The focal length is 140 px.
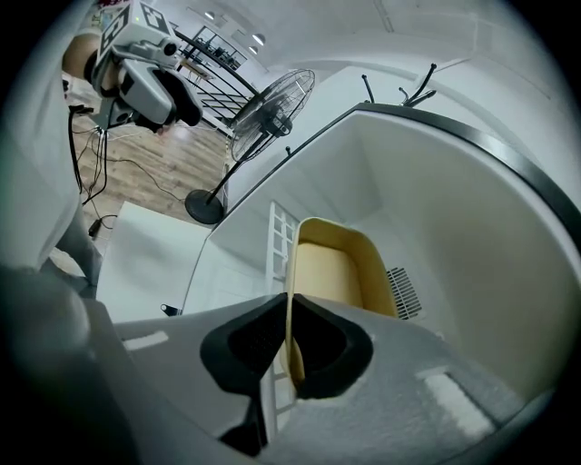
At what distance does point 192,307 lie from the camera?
0.720 ft

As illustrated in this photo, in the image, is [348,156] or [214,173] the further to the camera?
[214,173]

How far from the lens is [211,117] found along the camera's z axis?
81.40 inches

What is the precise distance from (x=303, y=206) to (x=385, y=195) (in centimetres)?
15.0

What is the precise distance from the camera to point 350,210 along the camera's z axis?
27.4 cm

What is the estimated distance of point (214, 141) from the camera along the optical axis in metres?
1.94

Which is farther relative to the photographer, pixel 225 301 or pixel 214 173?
pixel 214 173

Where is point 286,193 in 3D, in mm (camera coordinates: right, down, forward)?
(-9, -62, 241)

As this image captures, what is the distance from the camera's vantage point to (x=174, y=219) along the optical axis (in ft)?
1.03

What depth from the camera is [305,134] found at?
0.94 meters

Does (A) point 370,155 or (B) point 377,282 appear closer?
(B) point 377,282

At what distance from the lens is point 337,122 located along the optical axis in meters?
0.16

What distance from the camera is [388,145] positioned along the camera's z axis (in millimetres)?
119

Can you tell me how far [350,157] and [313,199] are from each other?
0.10 m

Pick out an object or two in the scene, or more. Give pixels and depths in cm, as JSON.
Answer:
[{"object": "container", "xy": [331, 272], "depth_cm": 16.0}]

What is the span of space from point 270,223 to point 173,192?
4.584 feet

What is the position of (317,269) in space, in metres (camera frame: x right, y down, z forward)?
(0.031, 0.049, 0.157)

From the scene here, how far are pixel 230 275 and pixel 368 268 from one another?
315 mm
